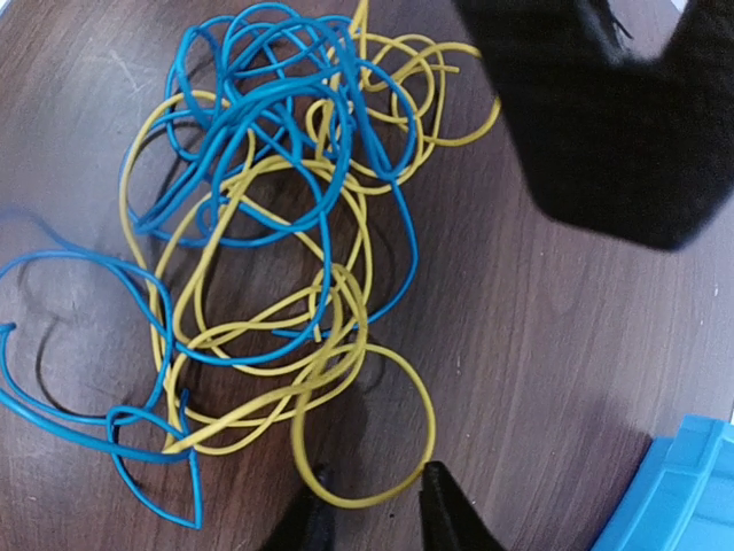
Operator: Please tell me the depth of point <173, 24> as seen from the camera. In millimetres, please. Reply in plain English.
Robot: Point <173, 24> is at a depth of 106 millimetres.
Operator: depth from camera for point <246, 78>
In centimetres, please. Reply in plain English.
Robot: In this image, the depth of point <246, 78> is roughly 11.6 centimetres.
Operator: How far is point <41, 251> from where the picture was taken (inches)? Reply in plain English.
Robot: In this image, the depth of point <41, 251> is roughly 3.5 inches.
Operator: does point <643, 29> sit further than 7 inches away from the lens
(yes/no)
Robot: yes
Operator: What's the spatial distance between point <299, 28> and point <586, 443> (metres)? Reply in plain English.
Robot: The straight-line distance between point <299, 28> and point <586, 443> is 0.245 metres.
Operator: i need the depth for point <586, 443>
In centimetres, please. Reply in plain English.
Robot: Along the camera's viewing axis, point <586, 443> is 18.2 centimetres out.
